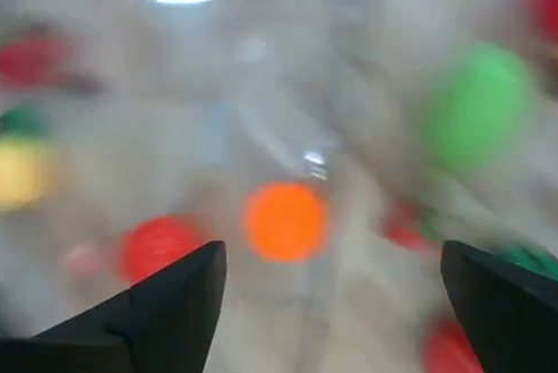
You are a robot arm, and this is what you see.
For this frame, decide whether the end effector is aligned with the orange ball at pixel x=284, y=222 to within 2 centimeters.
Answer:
No
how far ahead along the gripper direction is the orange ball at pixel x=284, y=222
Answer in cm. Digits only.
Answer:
11.1
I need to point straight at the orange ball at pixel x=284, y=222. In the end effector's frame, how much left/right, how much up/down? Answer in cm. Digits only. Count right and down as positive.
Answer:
-2.6, 4.2
